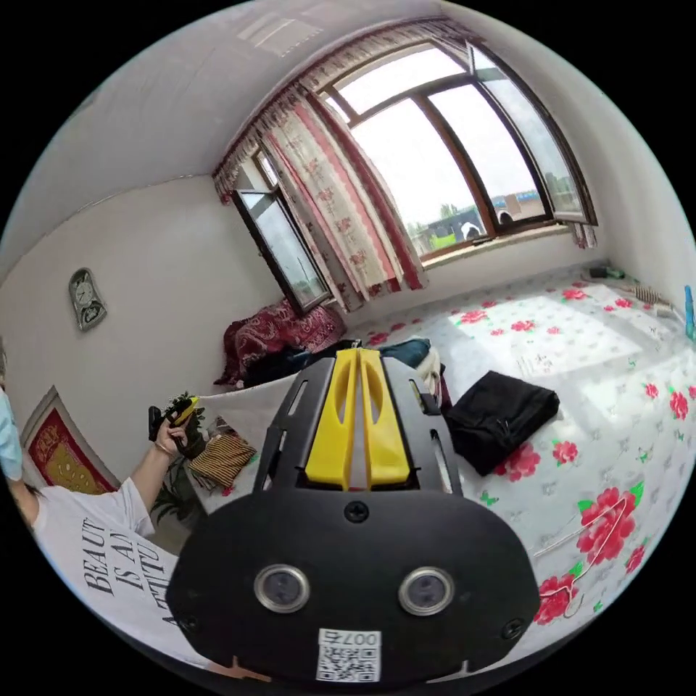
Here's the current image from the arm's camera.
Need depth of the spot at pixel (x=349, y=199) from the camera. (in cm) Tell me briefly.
From the lens, the spot at pixel (x=349, y=199) is about 152.1 cm away.

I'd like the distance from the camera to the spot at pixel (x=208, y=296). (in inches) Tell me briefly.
The depth of the spot at pixel (x=208, y=296) is 67.3 in.

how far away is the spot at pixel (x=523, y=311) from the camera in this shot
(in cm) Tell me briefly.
Looking through the camera, the spot at pixel (x=523, y=311) is about 103.4 cm away.

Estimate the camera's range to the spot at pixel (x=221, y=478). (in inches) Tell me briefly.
The spot at pixel (x=221, y=478) is at a depth of 33.6 in.

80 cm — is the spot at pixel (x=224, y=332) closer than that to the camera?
Nope.

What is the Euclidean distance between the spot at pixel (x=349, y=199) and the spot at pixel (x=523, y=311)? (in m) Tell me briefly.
Between the spot at pixel (x=349, y=199) and the spot at pixel (x=523, y=311), the distance is 1.659 m.

